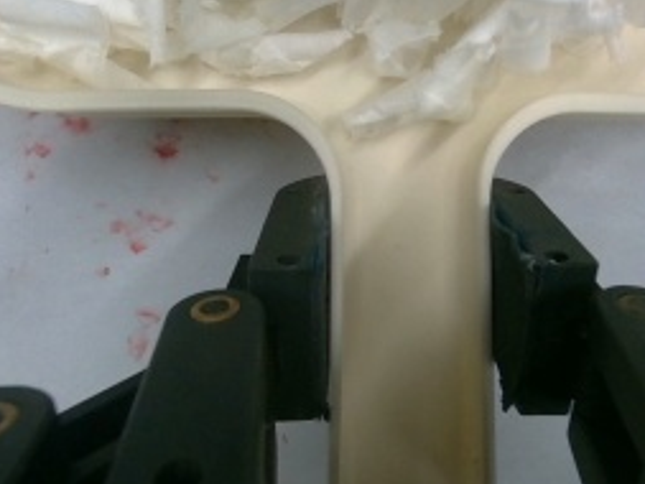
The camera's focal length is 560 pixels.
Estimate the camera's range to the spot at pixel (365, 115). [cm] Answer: Around 10 cm
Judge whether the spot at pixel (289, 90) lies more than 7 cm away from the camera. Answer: Yes
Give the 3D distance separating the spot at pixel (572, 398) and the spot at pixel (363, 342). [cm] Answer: Around 4 cm
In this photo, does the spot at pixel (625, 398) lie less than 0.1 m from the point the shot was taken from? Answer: Yes
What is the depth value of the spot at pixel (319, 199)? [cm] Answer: Around 9 cm
